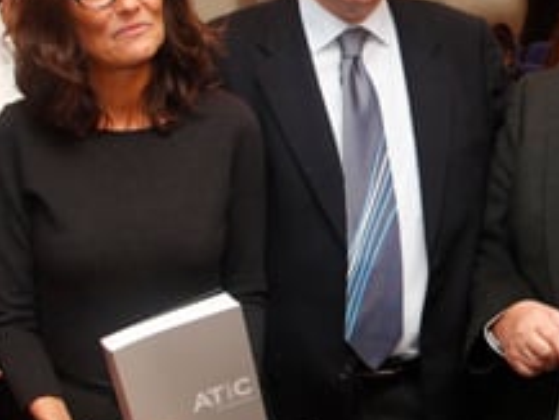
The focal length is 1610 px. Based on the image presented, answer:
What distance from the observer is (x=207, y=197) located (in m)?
2.47

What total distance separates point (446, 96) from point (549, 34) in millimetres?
7248

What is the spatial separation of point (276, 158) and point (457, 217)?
310mm

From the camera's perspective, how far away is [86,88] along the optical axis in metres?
2.46

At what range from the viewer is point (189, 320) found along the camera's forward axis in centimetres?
225

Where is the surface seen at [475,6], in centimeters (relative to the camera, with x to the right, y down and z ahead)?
(154, -161, 1266)

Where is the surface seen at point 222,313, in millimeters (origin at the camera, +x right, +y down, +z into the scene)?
(-76, 143, 2272)

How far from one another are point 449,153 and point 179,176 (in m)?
0.47

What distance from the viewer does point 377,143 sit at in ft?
8.69

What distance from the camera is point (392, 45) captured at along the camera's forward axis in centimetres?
273

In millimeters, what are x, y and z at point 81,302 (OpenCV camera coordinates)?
(-288, 137, 2445)

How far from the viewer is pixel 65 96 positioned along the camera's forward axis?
2.44 metres

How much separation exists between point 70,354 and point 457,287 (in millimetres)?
625

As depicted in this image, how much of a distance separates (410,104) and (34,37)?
62 cm

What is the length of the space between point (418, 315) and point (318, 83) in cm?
42

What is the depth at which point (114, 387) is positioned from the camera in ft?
7.68

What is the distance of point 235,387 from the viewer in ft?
7.75

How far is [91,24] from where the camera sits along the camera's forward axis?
96.7 inches
